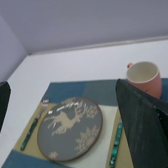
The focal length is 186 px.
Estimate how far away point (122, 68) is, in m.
0.670
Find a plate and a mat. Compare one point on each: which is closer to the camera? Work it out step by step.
Plate: pixel (70, 127), depth ≈ 55.8 cm
Mat: pixel (72, 90), depth ≈ 69.6 cm
Depths: 55.8 < 69.6
Closer: plate
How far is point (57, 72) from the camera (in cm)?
84.3
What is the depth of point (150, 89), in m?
0.456
